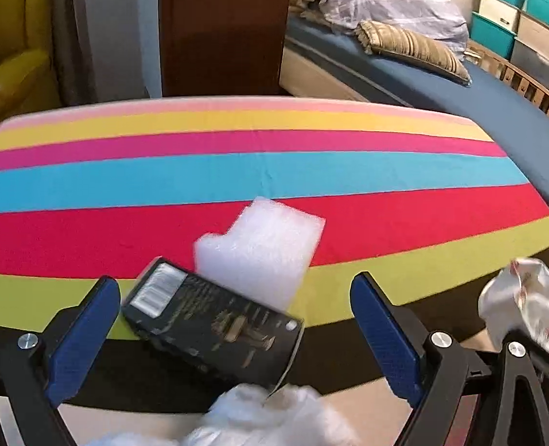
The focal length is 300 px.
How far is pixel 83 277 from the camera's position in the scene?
0.171 m

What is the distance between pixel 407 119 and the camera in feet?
1.276

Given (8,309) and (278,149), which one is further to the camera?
(278,149)

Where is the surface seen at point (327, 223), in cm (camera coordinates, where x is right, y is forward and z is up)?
(4.2, 23.5, 0.0)

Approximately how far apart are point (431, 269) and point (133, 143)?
29.6 centimetres

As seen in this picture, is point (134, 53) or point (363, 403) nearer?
point (363, 403)

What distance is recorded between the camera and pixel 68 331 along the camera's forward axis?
68 millimetres

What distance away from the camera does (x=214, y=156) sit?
27.0 centimetres

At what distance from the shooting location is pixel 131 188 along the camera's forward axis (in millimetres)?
230

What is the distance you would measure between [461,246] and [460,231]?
0.020 meters

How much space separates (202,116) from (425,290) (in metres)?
0.281

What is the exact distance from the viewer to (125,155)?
25.5 cm

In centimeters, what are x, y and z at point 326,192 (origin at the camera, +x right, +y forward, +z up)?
(4.6, 25.8, 2.6)

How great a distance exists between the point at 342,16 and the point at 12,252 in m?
1.623

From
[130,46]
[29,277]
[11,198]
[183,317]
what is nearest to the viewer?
[183,317]

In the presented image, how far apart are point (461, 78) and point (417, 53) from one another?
0.865ft

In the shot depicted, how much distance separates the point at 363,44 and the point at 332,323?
133.3 centimetres

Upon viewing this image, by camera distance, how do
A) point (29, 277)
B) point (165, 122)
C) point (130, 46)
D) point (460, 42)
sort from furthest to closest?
point (460, 42), point (130, 46), point (165, 122), point (29, 277)

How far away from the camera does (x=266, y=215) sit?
0.608ft

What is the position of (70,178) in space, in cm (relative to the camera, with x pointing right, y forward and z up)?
(-18.6, 22.7, 3.9)

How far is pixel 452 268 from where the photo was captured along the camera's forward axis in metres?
0.220

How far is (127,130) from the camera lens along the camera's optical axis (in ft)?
0.927

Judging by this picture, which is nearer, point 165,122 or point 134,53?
point 165,122
